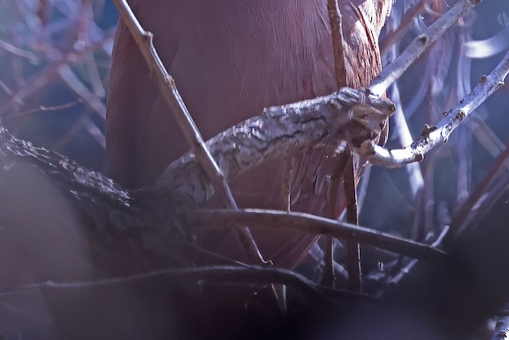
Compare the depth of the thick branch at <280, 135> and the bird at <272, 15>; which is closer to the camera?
The thick branch at <280, 135> and the bird at <272, 15> differ in depth, and the closer of them is the thick branch.
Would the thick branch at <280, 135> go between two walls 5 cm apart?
Yes
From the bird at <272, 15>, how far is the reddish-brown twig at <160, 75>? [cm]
The 3D distance between the bird at <272, 15> and the reddish-brown twig at <160, 75> comes to 17.4 cm.
